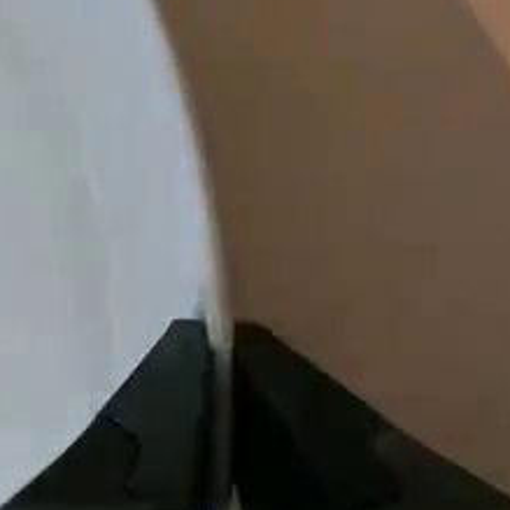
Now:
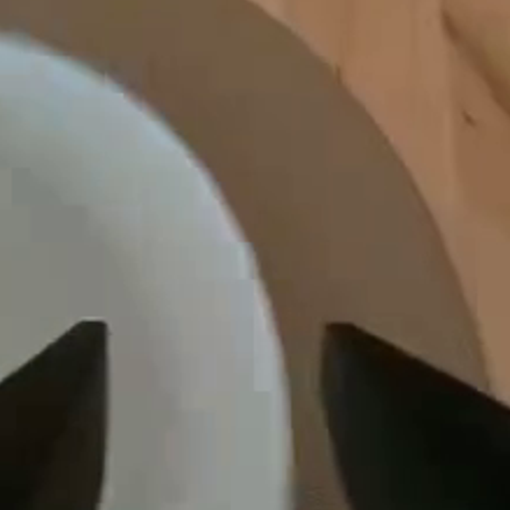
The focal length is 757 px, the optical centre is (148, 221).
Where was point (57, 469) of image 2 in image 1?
on the gripper
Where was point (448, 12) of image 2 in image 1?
out of view
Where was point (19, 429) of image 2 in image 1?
on the gripper
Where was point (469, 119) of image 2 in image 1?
out of view
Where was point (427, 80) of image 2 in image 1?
out of view
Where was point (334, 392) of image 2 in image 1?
on the gripper
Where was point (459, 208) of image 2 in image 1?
out of view
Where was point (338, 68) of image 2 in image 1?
out of view
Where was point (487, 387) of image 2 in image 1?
out of view
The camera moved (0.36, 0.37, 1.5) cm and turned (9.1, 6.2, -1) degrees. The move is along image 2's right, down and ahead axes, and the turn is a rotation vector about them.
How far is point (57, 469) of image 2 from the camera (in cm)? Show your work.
In image 1: it moves with the camera, so can't triangulate
Depth by eye ≈ 7.1 cm
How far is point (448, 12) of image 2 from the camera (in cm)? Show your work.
In image 1: out of view, so can't triangulate
Depth by eye ≈ 24.2 cm
